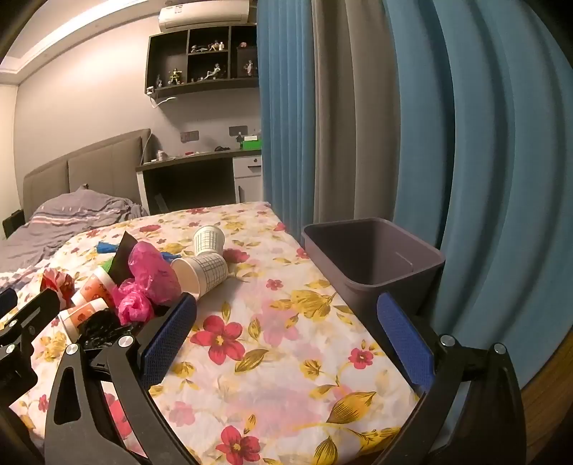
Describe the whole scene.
This is a bedroom with a bed covered in a flowered sheet, with a pile of assorted items on its left side. A dark open bin stands beside the bed in front of blue and grey curtains. At the back are a grey headboard, a desk area and a dark wall shelf holding small figurines, with a white air conditioner above.
Which is nearest the camera out of the grey bin located at <376, 261> and the point at <432, 353>? Return JSON.
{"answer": "point at <432, 353>"}
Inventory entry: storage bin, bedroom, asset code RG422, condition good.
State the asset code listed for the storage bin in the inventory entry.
The storage bin's asset code is RG422.
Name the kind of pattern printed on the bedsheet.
A floral print with flowers and leaves.
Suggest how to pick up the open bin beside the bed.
Grip it by the rim.
